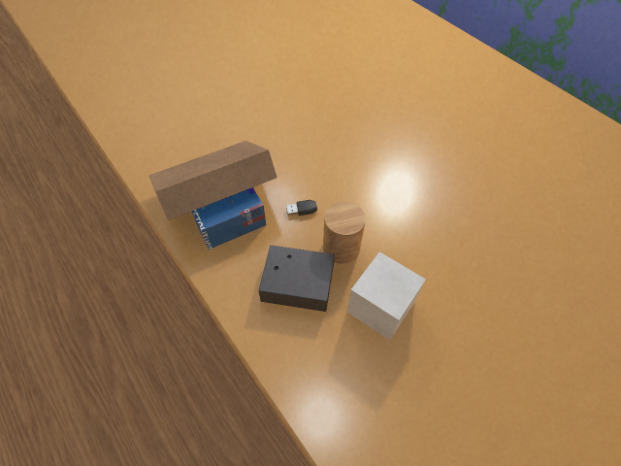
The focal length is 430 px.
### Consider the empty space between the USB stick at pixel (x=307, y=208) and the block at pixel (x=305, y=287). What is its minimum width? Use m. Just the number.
0.06

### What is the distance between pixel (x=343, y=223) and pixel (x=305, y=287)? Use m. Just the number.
0.07

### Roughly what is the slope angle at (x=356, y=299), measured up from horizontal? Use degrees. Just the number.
89

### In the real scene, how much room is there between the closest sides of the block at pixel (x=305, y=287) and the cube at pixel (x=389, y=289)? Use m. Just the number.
0.02

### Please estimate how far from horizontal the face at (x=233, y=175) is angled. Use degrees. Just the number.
56

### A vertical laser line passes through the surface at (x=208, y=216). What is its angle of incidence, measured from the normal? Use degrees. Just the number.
0

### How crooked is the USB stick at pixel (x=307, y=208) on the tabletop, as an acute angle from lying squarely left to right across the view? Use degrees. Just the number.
11

